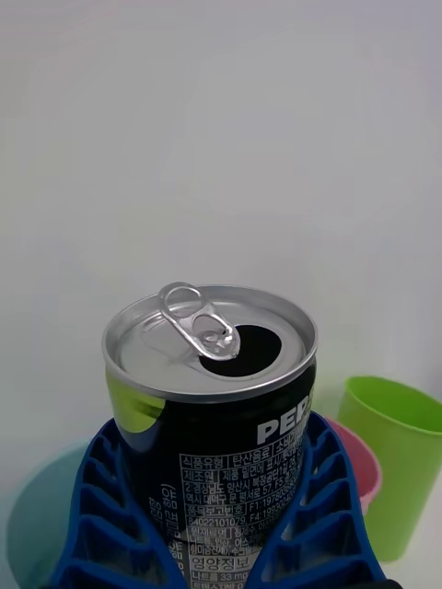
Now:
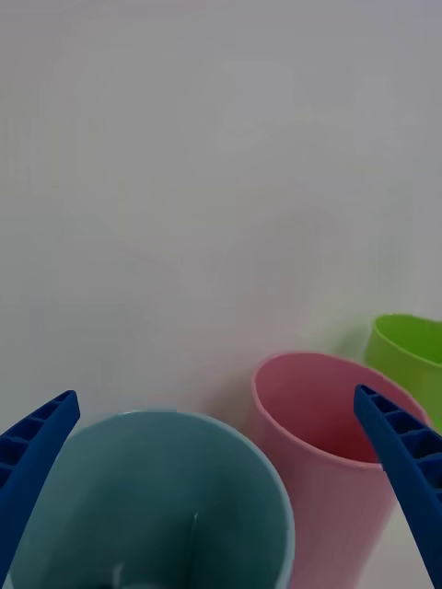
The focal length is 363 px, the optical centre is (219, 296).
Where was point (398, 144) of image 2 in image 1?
[362, 230]
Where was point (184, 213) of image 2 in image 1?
[177, 278]
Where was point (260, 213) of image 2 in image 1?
[241, 281]
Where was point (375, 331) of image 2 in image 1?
[346, 390]
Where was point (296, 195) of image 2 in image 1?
[273, 267]
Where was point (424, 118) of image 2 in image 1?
[385, 209]
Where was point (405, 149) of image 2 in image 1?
[369, 233]
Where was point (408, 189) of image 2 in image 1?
[374, 265]
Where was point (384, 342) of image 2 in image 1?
[353, 400]
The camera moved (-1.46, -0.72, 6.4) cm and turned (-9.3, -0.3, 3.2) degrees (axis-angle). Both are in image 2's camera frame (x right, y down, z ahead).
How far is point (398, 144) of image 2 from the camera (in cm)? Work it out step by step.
In image 1: (362, 230)
Lens distortion: small
With the camera's turn undone = (362, 230) rotated by (9.3, 0.3, -3.2) degrees = (365, 158)
Parallax in x = 365 - 398 = -33 px
Pixels from centre = 365 - 219 = 146 px
Depth = (focal length · move right - pixels from centre · move ahead) / parallax = (363 · (-1.46) - 146 · 6.4) / (-33) = (-529.98 - 934.4) / (-33) = -1464.38 / (-33) = 44.4 cm
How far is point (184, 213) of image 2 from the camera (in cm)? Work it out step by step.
In image 1: (177, 278)
Lens distortion: small
With the camera's turn undone = (177, 278) rotated by (9.3, 0.3, -3.2) degrees = (175, 220)
Parallax in x = 175 - 184 = -9 px, too small to triangulate
Depth by eye ≈ 29.6 cm
